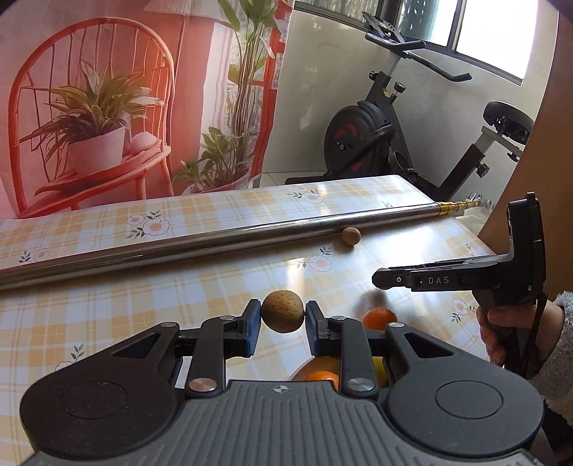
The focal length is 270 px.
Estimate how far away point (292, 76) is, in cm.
119.5
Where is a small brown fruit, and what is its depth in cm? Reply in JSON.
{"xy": [281, 309], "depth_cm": 13.8}
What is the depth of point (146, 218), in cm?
35.0
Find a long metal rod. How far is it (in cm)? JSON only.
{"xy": [170, 250], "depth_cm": 28.0}
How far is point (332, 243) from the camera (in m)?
0.374
